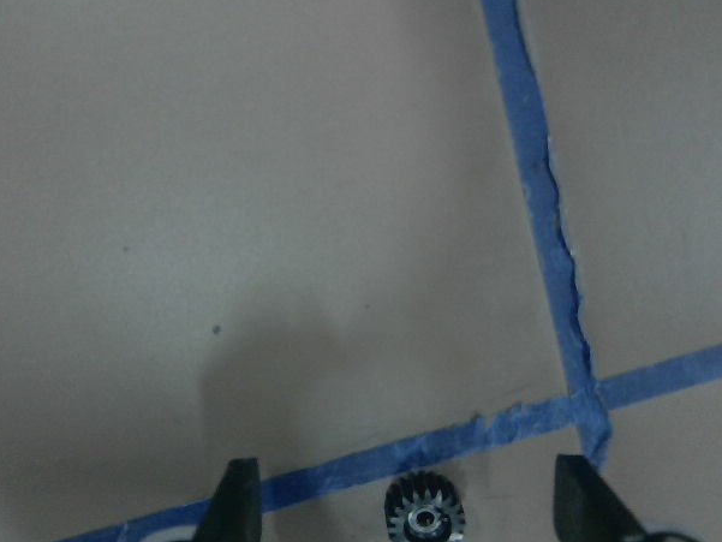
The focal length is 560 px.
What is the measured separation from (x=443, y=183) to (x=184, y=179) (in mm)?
68

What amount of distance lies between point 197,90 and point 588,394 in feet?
0.442

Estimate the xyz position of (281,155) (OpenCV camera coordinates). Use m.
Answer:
(-0.020, -0.030, 0.144)

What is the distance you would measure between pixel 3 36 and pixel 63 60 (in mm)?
15

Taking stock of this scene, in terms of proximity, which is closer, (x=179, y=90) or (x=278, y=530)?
(x=179, y=90)

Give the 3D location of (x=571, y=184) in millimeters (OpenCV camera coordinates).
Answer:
(56, -23, 149)

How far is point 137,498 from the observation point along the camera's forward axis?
6.21 inches

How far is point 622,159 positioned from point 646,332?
49mm

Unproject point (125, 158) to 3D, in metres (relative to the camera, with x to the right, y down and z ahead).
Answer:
(-0.060, -0.029, 0.143)

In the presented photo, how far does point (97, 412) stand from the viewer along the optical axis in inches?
6.03

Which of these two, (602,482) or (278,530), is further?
(278,530)

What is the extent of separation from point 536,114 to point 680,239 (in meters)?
0.054

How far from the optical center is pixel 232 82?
14.1 cm

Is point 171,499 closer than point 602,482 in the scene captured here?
No

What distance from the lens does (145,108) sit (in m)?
0.141

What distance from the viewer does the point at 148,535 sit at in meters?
0.160

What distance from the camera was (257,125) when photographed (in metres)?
0.143

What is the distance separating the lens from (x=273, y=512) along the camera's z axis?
0.160m

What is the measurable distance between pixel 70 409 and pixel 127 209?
0.190 ft

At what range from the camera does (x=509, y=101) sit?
145mm

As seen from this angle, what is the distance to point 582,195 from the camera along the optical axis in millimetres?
150
